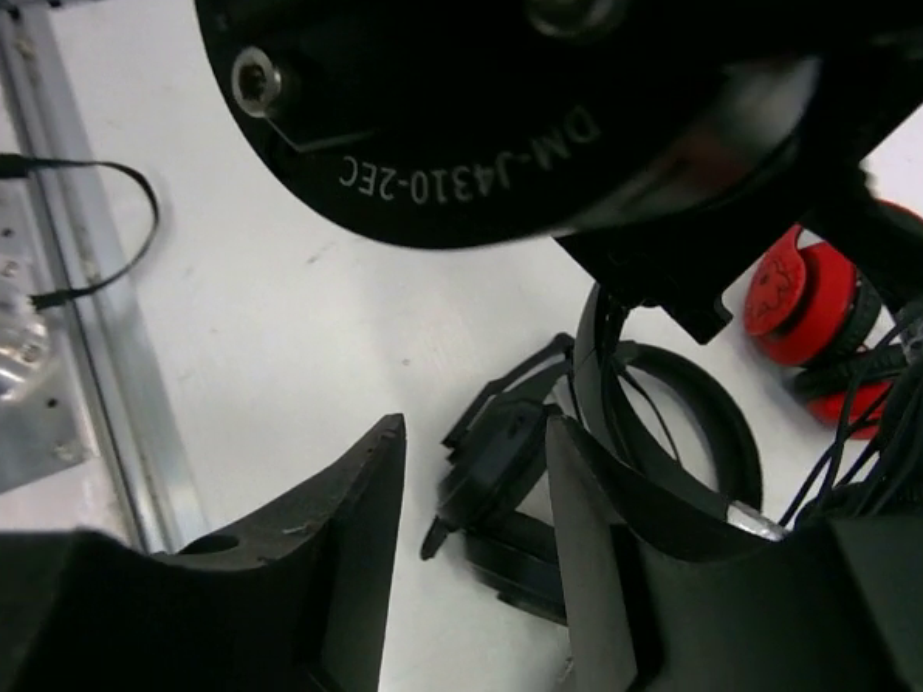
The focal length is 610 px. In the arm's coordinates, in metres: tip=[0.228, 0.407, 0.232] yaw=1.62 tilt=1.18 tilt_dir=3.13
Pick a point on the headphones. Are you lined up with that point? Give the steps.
Headphones: at (494, 443)
Going straight down, the gripper lands at: (420, 490)
Gap right in the image ≈ 0.036 m
Gap up in the image ≈ 0.019 m
Image right, in the arm's axes = (cos(yaw), sin(yaw)) = (cos(1.62), sin(1.62)) = (-0.049, 0.999)
Image up, in the arm's axes = (-sin(yaw), cos(yaw)) = (-0.999, -0.049)
Move = gap right · image right + gap up · image up = 0.036 · (-0.049, 0.999) + 0.019 · (-0.999, -0.049) = (-0.021, 0.035) m
Target = tip + move = (0.228, 0.407) + (-0.021, 0.035) = (0.207, 0.442) m
Length of the move = √((-0.021)² + 0.035²) = 0.041 m
Lined up (within 0.02 m)? 0.041 ≥ 0.02, so no
